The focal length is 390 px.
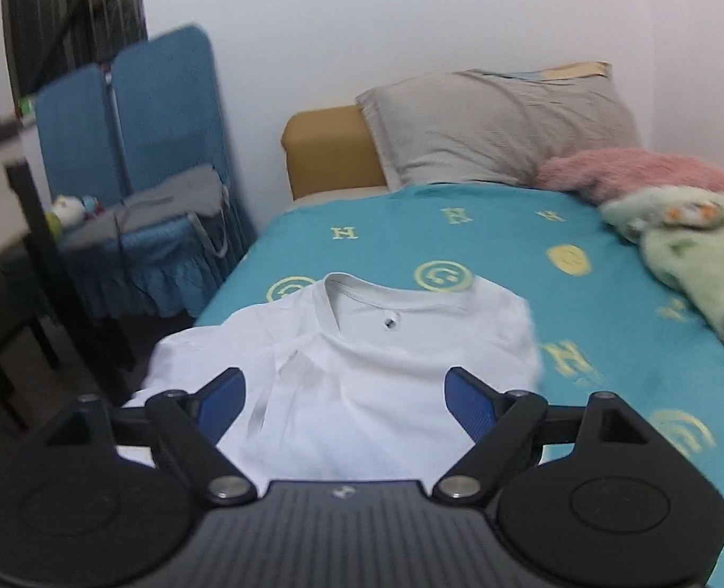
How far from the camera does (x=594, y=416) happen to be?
2.81 inches

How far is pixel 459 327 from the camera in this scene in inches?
15.51

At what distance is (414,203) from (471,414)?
0.638 metres

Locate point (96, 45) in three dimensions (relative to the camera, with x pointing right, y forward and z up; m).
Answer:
(-0.960, 0.966, 0.901)

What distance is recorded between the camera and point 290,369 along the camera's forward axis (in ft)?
1.049

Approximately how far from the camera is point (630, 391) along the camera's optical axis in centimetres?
31.0

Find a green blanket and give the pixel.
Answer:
(709, 249)

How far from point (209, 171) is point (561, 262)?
0.925 meters

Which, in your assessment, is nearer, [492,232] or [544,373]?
[544,373]

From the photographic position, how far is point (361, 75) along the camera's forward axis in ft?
3.023

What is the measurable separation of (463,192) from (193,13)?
933 millimetres

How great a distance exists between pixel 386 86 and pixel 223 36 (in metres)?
0.518

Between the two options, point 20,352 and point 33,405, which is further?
point 20,352

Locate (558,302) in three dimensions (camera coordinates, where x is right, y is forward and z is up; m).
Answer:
(0.240, 0.439, -0.011)

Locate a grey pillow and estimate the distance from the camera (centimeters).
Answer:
[498,127], 75.0 centimeters

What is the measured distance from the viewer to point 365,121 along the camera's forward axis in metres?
0.870

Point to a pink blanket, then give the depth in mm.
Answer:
[657,170], 491 mm

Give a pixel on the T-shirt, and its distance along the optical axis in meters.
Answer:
[392,365], 0.315 meters

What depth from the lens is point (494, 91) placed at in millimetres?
753

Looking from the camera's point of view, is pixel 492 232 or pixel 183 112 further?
pixel 183 112

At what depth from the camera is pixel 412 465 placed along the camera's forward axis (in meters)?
0.263
